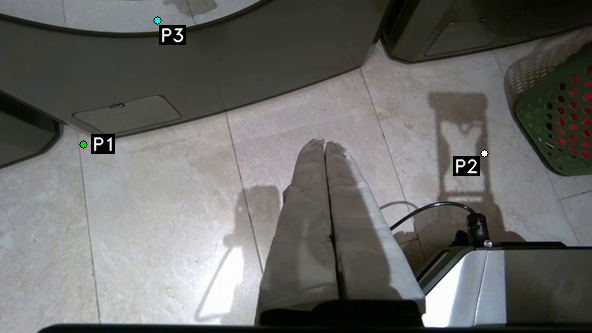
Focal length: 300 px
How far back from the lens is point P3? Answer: 0.370 meters.
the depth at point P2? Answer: 0.684 meters.
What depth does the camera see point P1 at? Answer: 0.678 meters.
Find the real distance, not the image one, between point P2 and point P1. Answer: 0.912 meters.
